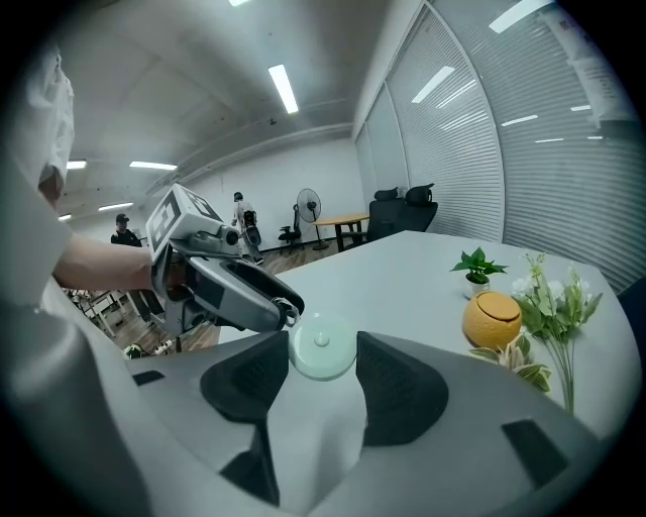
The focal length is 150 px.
Distance of the spot at (258, 374) from the lens (centimeters)? Number only.
Answer:
6
Which one's nearer, the spot at (314, 199) or the spot at (360, 215)?
Answer:
spot at (360, 215)
How far off is the spot at (410, 211) from whoever took this picture (centimeters)? Number only.
Answer:
115
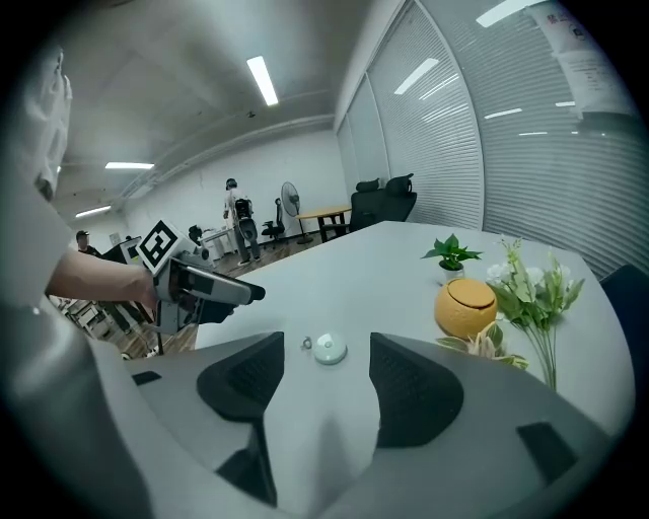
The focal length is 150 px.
Distance of the spot at (306, 285) from the lens (centimeters)? Number only.
Answer:
41
Which one's nearer, the spot at (294, 262) or the spot at (194, 198)?
Answer:
spot at (294, 262)
How far off is the spot at (342, 240) from whoever took this picture (centimeters)? Number only.
Answer:
72
